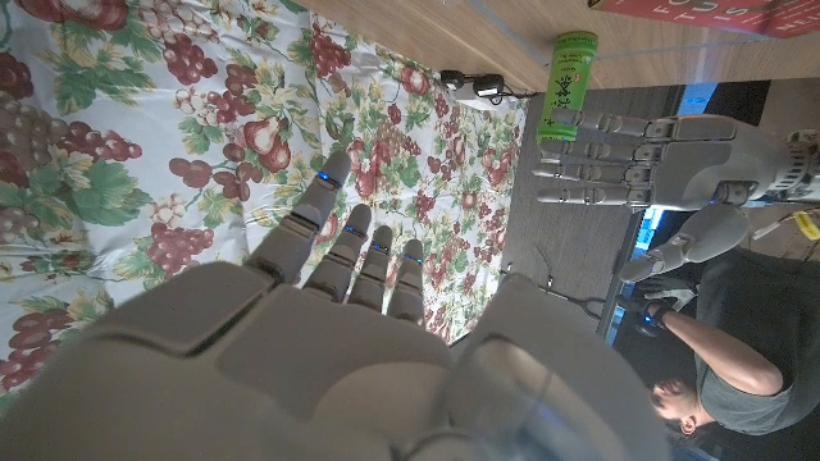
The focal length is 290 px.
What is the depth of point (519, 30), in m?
0.472
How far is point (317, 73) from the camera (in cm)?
53.9
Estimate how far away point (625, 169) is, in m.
0.310
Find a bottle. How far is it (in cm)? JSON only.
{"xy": [563, 88], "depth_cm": 48.1}
